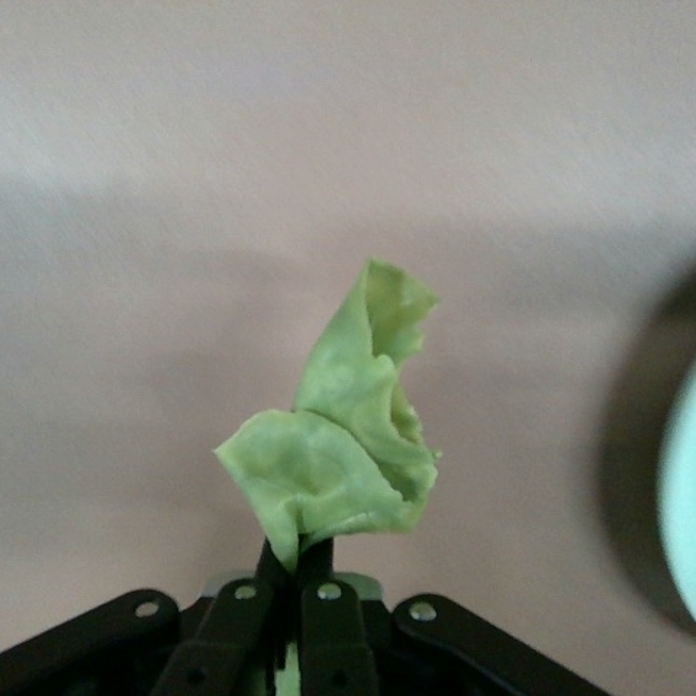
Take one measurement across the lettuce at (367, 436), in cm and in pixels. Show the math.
Actual span ≈ 4.3 cm
Opposite edges: (300, 382), (431, 488)
Span in pixels = sqrt((431 - 300)^2 + (488 - 382)^2) = 169 px
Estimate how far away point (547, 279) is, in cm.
19.9
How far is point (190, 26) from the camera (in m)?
0.18
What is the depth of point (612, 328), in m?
0.20
